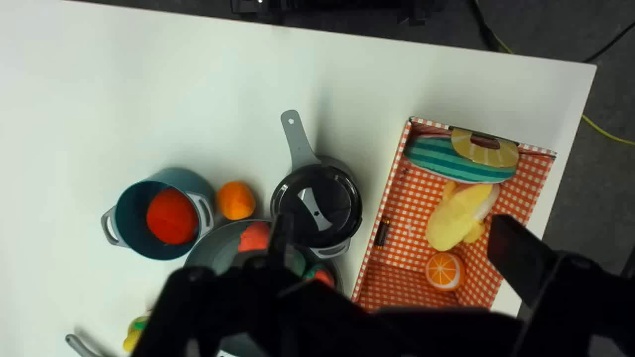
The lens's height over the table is 516 millimeters.
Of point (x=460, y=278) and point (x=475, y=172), point (x=460, y=278) is lower.
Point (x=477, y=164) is 114 millimeters above the table.
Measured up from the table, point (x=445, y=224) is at 50 millimeters.
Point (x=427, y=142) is 68 millimeters above the table.
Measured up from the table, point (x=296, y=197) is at 92 millimeters.
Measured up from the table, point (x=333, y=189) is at 87 millimeters.
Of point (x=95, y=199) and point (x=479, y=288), point (x=95, y=199) is lower.
